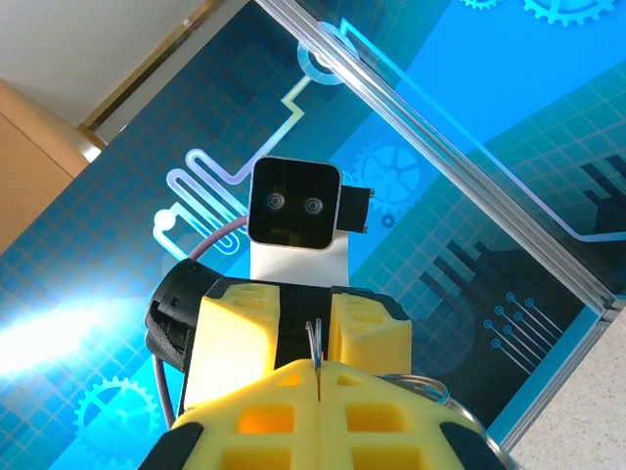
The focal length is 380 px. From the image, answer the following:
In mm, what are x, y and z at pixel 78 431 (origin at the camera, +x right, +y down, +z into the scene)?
(-445, 363, 714)

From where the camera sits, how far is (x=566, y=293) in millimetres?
798

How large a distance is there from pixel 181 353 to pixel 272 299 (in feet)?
0.48

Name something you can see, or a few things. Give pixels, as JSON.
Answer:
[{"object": "small silvery ring", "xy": [416, 384]}]

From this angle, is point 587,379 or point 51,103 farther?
point 51,103

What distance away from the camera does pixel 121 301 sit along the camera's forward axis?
73.1cm

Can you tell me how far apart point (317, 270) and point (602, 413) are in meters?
0.64

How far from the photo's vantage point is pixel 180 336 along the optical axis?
0.810 ft

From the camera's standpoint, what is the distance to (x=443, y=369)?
0.77 meters

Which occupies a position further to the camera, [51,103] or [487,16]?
[51,103]

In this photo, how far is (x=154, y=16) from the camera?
2211 mm

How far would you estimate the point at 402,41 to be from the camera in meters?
0.63

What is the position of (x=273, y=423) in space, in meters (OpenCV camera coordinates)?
(-0.008, 0.035, 0.072)

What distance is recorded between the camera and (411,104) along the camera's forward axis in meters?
0.76

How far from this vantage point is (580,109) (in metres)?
0.49

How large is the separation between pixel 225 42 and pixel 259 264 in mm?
707

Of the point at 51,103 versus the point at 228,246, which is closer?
the point at 228,246

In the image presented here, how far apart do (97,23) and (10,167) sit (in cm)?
91.4
